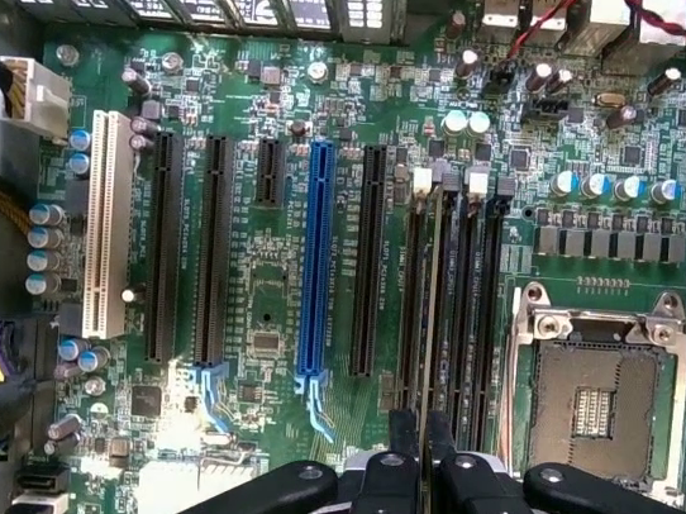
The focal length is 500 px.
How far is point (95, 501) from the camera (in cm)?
20.1
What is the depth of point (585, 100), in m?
0.199
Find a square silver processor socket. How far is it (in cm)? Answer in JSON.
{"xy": [596, 399], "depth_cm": 20.2}
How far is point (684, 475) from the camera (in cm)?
20.5
